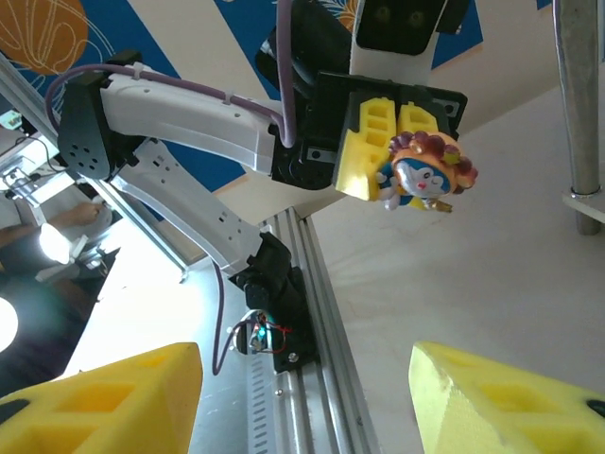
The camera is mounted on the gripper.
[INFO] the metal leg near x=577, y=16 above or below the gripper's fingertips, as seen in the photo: Above
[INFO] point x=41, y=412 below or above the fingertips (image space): Below
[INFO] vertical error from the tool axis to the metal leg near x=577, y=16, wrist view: Up by 4 in
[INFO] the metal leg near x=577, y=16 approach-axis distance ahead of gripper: 12 in
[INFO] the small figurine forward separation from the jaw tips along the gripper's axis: 3 in
